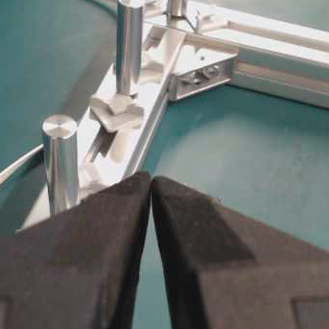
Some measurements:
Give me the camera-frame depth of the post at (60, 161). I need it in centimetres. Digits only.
21.0
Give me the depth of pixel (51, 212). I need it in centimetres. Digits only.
23.3
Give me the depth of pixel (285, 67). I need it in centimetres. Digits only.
32.9
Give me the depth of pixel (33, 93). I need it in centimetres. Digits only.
32.4
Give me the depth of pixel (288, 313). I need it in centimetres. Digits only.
9.1
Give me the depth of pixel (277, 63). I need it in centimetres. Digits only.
32.7
